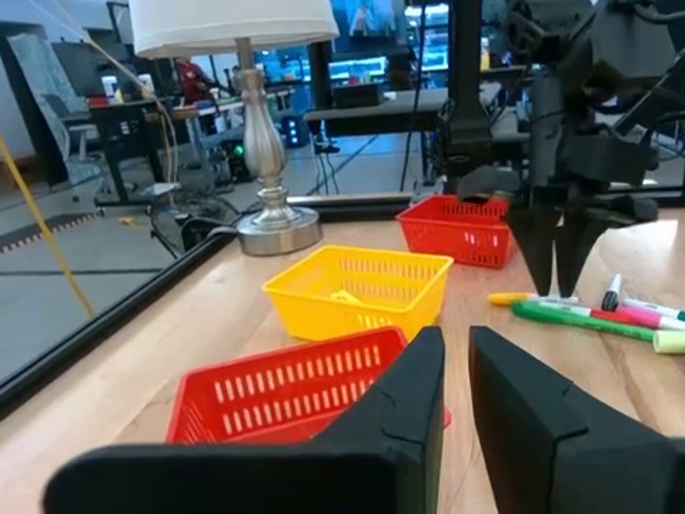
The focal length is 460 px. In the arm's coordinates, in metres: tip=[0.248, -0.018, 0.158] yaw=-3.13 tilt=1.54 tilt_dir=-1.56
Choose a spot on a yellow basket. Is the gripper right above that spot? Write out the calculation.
Yellow basket: at (388, 287)
Where the gripper would land: below the image
Gap right in the image ~ -0.040 m
Gap up in the image ~ 0.357 m
Image right, in the arm's axes = (cos(yaw), sin(yaw)) = (cos(-3.13), sin(-3.13)) = (-1.000, -0.012)
Image up, in the arm's axes = (-sin(yaw), cos(yaw)) = (0.012, -1.000)
Move = gap right * image right + gap up * image up = -0.040 * (-1.000, -0.012) + 0.357 * (0.012, -1.000) = (0.044, -0.357) m
Target = tip + move = (0.248, -0.018) + (0.044, -0.357) = (0.292, -0.375) m
Distance to move = sqrt(0.044**2 + (-0.357)**2) = 0.360 m
Lined up (within 0.02 m)? 0.360 >= 0.02, so no
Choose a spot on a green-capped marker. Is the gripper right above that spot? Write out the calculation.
Green-capped marker: at (527, 309)
Where the gripper would land: below the image
Gap right in the image ~ 0.097 m
Gap up in the image ~ 0.309 m
Image right, in the arm's axes = (cos(yaw), sin(yaw)) = (cos(-3.13), sin(-3.13)) = (-1.000, -0.012)
Image up, in the arm's axes = (-sin(yaw), cos(yaw)) = (0.012, -1.000)
Move = gap right * image right + gap up * image up = 0.097 * (-1.000, -0.012) + 0.309 * (0.012, -1.000) = (-0.093, -0.310) m
Target = tip + move = (0.248, -0.018) + (-0.093, -0.310) = (0.155, -0.328) m
Distance to move = sqrt((-0.093)**2 + (-0.310)**2) = 0.324 m
Lined up (within 0.02 m)? 0.324 >= 0.02, so no
